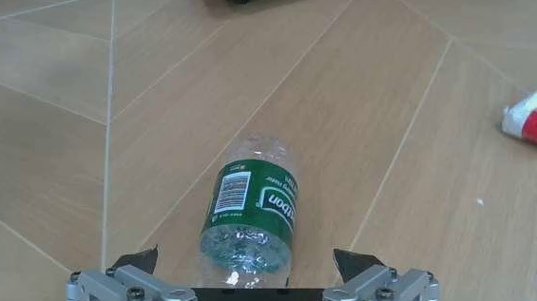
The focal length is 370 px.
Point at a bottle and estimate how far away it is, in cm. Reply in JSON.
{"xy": [248, 229], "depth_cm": 21.5}
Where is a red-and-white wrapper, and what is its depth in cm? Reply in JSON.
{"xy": [519, 122], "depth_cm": 29.8}
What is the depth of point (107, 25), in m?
0.582
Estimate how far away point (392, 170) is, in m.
0.305
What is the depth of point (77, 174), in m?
0.360
